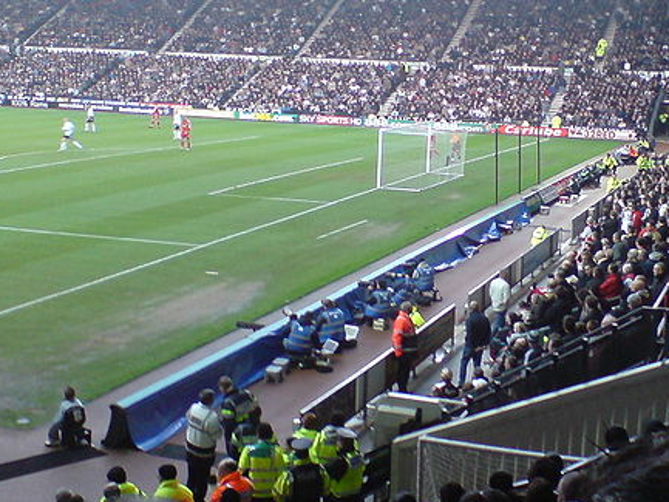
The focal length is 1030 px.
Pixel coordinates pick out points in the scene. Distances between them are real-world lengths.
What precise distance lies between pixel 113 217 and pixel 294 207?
5296 millimetres

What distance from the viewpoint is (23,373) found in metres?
16.3

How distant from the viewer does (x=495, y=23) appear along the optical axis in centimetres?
6952

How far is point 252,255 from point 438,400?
482 inches

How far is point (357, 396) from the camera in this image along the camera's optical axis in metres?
15.0

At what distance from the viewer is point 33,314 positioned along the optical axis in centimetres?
1940

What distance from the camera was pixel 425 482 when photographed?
384 inches

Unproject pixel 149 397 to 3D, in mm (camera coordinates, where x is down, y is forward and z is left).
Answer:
(1916, 14104, 2415)

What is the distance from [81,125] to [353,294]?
1411 inches

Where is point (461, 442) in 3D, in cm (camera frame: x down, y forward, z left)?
(169, 921, -112)

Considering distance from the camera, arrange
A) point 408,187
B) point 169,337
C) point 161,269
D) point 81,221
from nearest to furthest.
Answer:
point 169,337 → point 161,269 → point 81,221 → point 408,187

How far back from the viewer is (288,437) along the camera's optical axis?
13858 millimetres

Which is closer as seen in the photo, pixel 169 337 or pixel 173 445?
pixel 173 445

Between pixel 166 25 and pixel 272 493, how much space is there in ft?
234

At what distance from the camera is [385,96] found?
63752 millimetres

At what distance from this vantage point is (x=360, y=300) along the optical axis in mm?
19537

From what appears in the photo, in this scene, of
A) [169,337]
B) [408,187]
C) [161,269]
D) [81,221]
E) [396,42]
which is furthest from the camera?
[396,42]

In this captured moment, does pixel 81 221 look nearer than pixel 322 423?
No

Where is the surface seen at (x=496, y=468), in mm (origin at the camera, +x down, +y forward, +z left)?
(1859, 8891, -1390)

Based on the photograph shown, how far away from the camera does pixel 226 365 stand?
1581 cm

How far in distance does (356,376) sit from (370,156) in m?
29.1

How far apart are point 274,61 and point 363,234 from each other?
45129mm

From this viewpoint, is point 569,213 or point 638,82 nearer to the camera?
point 569,213
